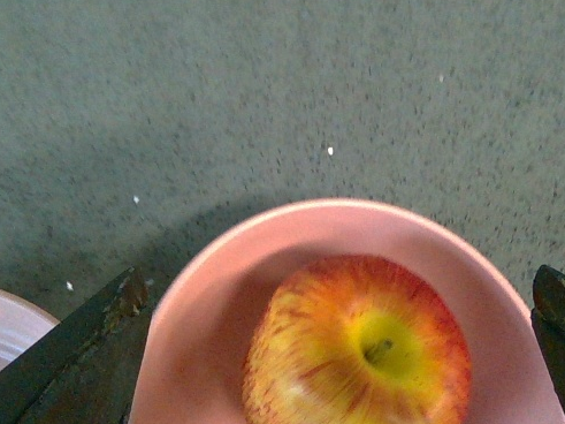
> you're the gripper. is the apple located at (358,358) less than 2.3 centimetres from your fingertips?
Nope
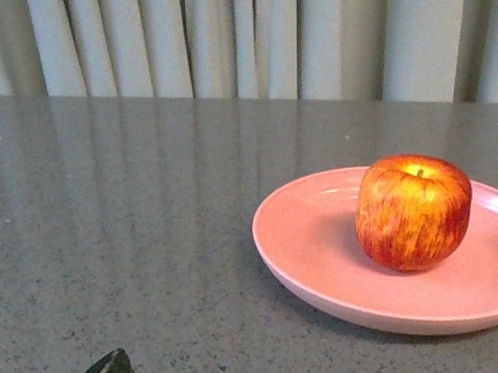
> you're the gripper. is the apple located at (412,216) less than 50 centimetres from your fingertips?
Yep
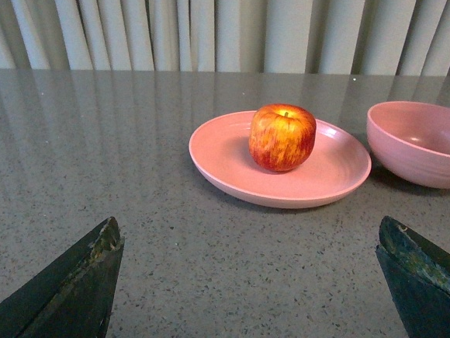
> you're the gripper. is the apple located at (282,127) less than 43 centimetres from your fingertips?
Yep
